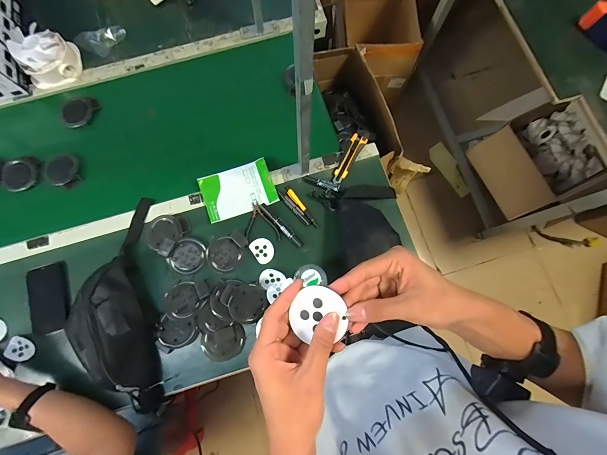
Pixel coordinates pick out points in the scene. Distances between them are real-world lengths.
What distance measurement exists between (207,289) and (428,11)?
1.60 meters

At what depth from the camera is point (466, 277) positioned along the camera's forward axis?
144.1cm

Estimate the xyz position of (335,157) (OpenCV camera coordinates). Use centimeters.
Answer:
(8.1, -18.1, 76.4)

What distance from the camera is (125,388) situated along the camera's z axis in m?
0.59

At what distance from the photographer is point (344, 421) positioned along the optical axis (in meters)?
0.41

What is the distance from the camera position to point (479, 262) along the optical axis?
1447 mm

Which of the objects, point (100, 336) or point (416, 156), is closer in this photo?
point (100, 336)

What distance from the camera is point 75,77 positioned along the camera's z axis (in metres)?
0.81

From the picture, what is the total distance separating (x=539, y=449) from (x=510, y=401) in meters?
0.09

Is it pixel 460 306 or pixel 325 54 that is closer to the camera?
pixel 460 306

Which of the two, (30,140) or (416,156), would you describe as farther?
(416,156)

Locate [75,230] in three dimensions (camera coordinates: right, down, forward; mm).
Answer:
(-556, 8, 718)

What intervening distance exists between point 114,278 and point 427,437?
2.100 feet

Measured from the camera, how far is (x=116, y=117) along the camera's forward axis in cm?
79.0

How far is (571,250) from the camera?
1465 mm

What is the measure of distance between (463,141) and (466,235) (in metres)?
0.52

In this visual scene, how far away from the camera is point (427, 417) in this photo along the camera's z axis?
13.58 inches

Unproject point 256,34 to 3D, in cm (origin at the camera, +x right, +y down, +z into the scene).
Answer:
(-13.5, -55.3, 84.6)

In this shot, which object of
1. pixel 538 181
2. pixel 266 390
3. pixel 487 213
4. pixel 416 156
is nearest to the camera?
pixel 266 390

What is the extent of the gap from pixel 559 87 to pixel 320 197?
0.79 metres

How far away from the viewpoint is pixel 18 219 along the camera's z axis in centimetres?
77.5

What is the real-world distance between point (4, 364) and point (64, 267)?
22.8 centimetres

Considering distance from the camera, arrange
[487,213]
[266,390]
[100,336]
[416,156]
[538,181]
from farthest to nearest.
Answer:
[416,156] → [487,213] → [538,181] → [100,336] → [266,390]
